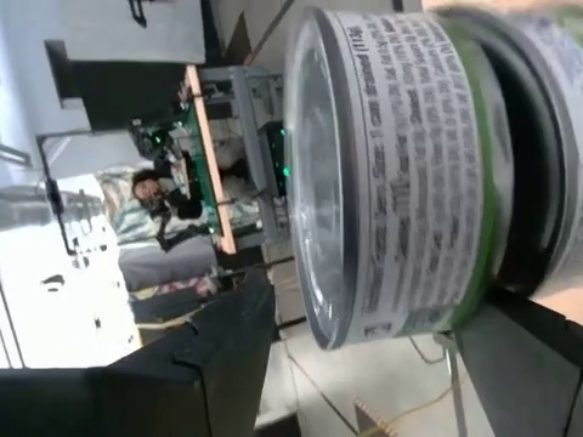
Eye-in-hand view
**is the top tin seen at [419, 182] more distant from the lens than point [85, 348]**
No

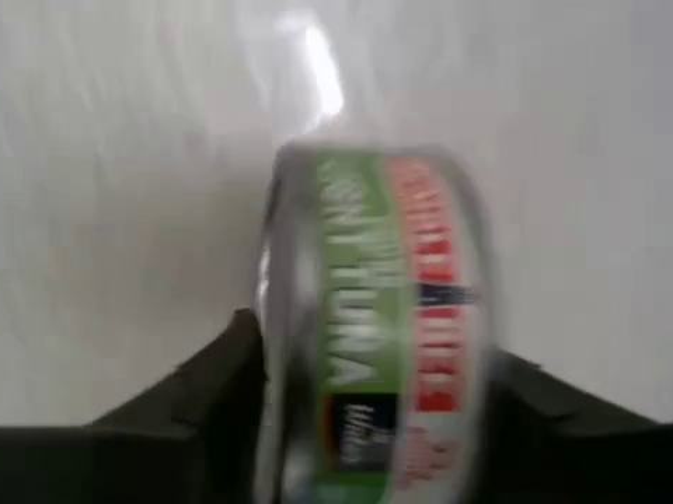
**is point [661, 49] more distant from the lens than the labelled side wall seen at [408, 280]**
Yes

